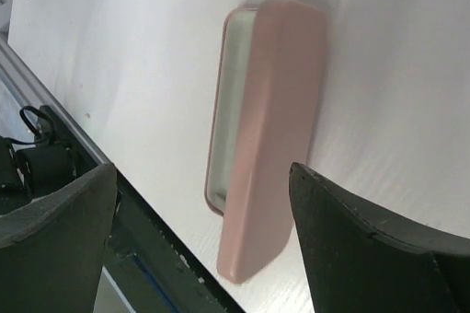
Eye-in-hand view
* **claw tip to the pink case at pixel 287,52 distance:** 3 inches
